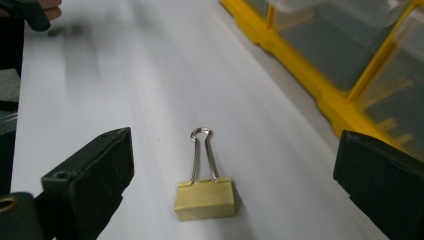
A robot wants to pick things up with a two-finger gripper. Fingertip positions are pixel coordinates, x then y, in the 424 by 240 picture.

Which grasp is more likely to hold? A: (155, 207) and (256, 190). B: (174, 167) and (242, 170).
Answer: A

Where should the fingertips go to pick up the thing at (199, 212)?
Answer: [[169, 205], [242, 195]]

